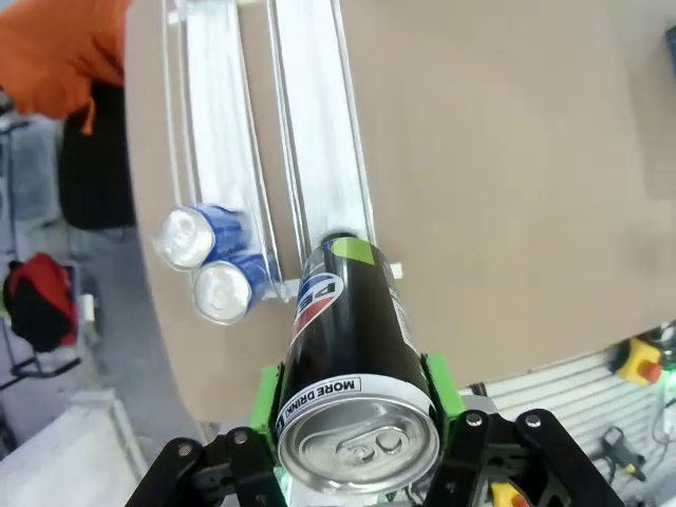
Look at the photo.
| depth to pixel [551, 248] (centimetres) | 43.5 |
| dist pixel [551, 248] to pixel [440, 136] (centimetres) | 19.8 |
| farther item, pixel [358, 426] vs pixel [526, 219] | pixel [526, 219] |
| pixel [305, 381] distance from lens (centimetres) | 11.6 |
